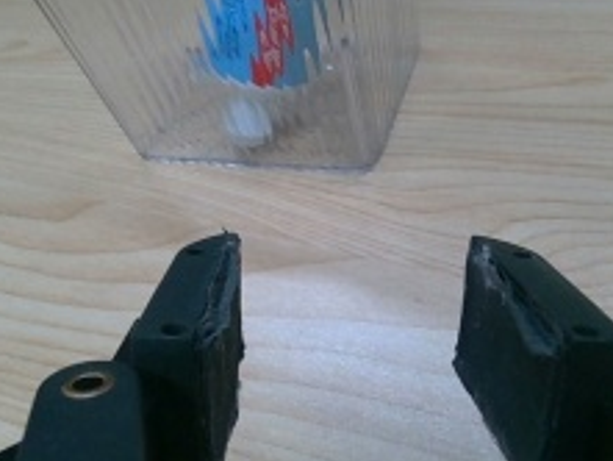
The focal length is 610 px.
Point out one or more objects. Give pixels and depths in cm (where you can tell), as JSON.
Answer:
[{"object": "blue tube", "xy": [264, 15], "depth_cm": 16.8}, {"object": "clear cup", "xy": [273, 98]}]

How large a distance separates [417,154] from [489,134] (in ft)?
0.082

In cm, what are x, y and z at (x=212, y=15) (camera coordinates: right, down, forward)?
(-2.7, -6.0, 17.3)

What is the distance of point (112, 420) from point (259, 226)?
14.4cm

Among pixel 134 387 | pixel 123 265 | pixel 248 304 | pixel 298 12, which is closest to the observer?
pixel 134 387

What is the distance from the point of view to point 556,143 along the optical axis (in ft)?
0.651

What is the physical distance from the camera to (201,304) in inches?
3.21

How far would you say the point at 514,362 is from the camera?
3.24 inches

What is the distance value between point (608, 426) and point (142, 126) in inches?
7.63

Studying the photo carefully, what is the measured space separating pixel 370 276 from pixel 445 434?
0.174ft

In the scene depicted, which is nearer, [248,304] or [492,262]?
[492,262]

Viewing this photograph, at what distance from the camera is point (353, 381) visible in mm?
160

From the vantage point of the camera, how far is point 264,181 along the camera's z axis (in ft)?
0.718

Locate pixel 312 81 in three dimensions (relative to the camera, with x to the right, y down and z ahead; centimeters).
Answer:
(0.2, -4.4, 18.3)

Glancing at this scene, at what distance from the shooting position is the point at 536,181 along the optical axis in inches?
7.45

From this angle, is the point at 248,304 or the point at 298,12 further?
the point at 248,304

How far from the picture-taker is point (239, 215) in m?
0.211

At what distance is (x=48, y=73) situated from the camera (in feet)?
1.026
